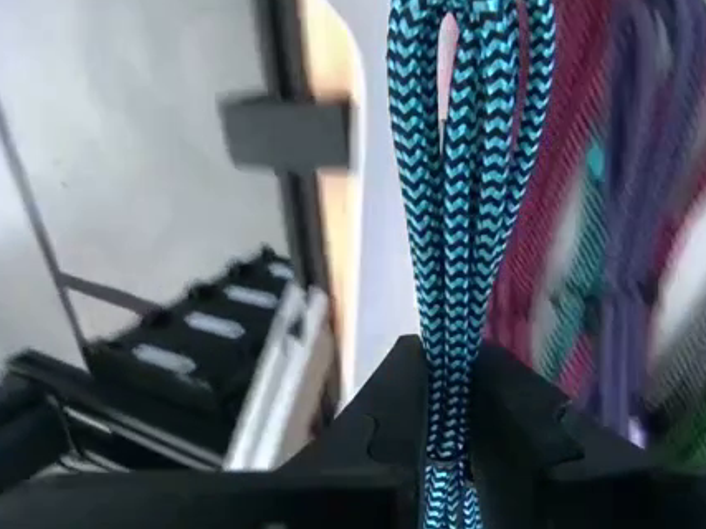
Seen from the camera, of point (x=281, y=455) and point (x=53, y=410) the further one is point (x=53, y=410).
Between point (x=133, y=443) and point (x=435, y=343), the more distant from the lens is point (x=133, y=443).
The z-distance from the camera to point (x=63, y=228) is 186.6 cm.
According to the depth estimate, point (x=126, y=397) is 35.4 cm from the camera.
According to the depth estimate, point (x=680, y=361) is 15.6 cm from the camera.
